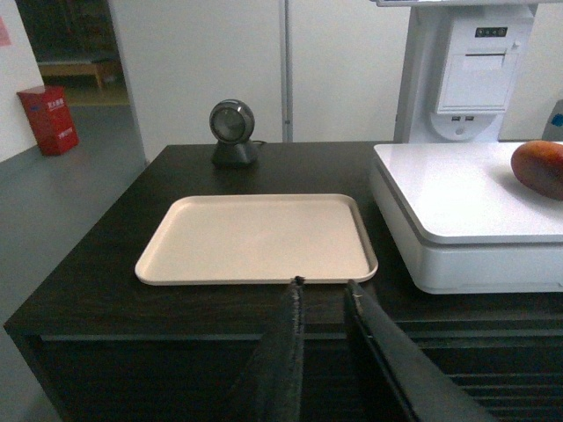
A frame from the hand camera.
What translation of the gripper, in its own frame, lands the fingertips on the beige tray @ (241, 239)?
0.077 m left, then 0.215 m down, then 0.346 m forward

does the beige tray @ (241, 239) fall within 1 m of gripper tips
yes

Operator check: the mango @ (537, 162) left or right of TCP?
right

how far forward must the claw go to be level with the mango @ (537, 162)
0.305 m

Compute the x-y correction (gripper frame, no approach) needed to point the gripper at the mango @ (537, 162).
0.279 m right, then 0.080 m down

